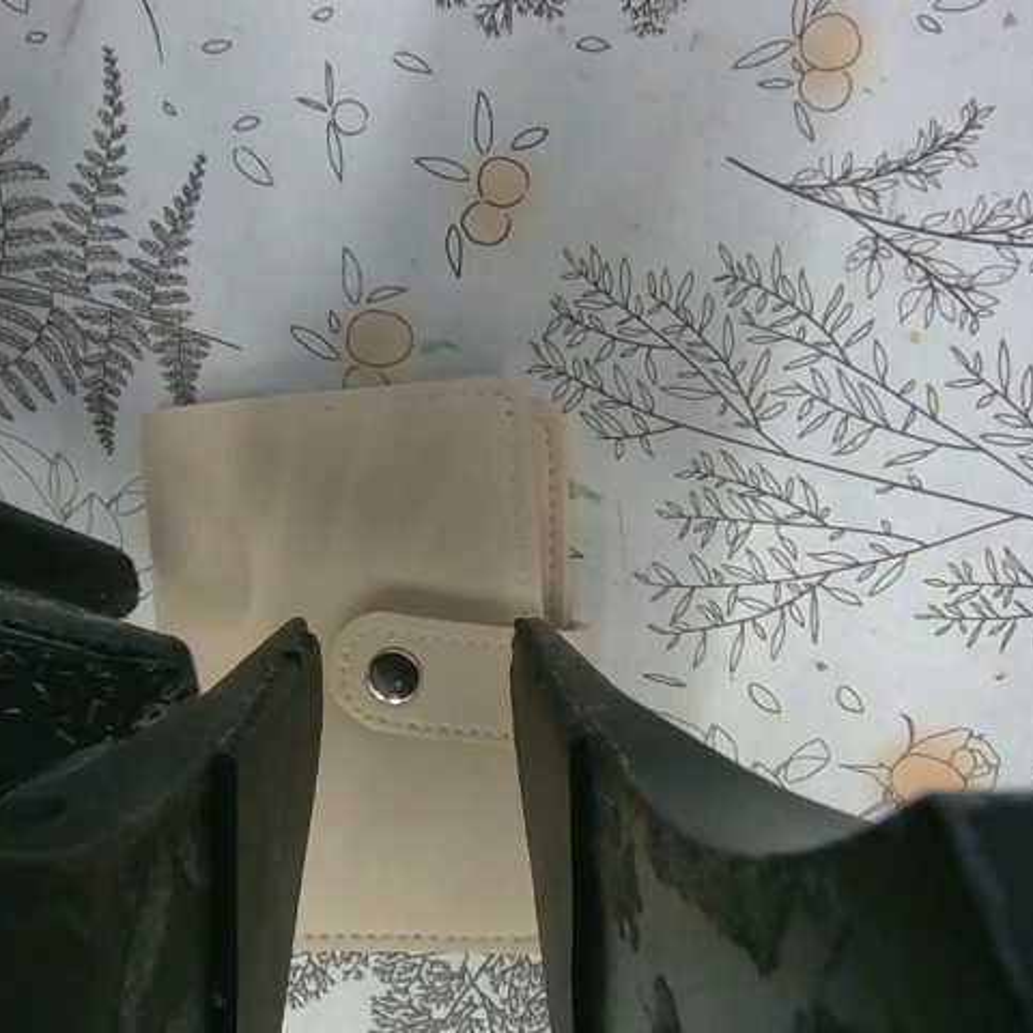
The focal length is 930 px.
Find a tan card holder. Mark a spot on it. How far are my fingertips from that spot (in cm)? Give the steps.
Where the fingertips would meet: pixel (414, 642), depth ≈ 14.9 cm
Tan card holder: pixel (356, 506), depth ≈ 16.8 cm
Ahead = object depth - fingertip depth = 16.8 - 14.9 = 1.9 cm
Right of the fingertips ≈ -1.1 cm
Down from the fingertips ≈ -2.2 cm
Distance = √(ahead² + right² + down²) = √(1.9² + (-1.1)² + (-2.2)²) = 3.1 cm
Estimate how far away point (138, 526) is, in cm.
19.0
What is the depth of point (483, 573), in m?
0.164
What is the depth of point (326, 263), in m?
0.178
